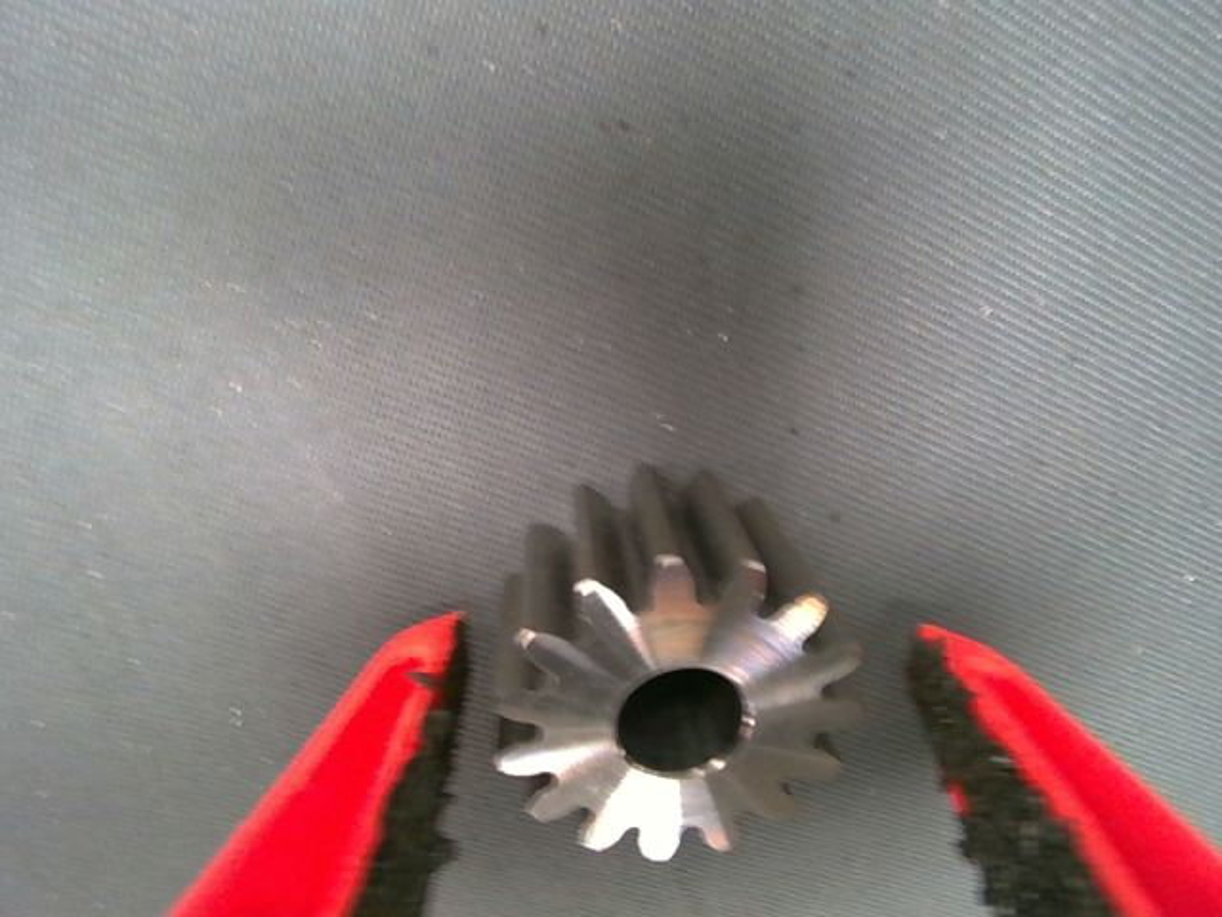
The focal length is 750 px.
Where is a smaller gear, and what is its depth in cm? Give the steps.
Position in the image: (676, 654)
Edge pixels: (503, 773), (805, 571)
Apparent size = sqrt((805 - 503)^2 + (773 - 571)^2) = 363 px
Physical size ≈ 4.0 cm
Depth = focal length * physical size / apparent size = 750 * 4.0 / 363 = 8.3 cm
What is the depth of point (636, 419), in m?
0.096
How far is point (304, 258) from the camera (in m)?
0.084
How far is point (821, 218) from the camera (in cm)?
8.9
